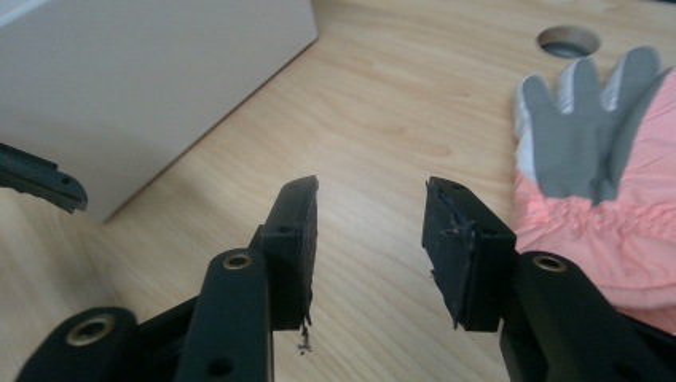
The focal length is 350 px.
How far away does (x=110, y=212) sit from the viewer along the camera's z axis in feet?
0.922

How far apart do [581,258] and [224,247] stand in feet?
0.707

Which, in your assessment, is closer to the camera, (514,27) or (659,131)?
(659,131)

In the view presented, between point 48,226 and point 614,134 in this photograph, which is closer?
point 614,134

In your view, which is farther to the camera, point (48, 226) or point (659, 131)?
point (48, 226)

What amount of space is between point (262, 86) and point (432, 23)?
7.47 inches

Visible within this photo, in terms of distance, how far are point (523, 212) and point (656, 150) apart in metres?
0.075

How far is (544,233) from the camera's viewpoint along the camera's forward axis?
0.585 feet

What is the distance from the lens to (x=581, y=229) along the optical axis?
171 mm

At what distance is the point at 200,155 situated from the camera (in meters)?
0.308

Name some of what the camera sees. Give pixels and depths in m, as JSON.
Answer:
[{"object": "bin wall", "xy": [144, 80], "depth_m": 0.253}]

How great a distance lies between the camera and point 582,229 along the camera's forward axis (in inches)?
6.72

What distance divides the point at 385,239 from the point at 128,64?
0.215m

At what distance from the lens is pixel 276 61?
34.3 centimetres

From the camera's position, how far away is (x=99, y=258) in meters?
0.264

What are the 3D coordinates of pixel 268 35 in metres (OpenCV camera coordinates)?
(-0.064, -0.144, 0.322)

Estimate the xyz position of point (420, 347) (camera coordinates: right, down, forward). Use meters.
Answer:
(0.046, 0.088, 0.193)

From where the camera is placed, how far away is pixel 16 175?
14.6 centimetres
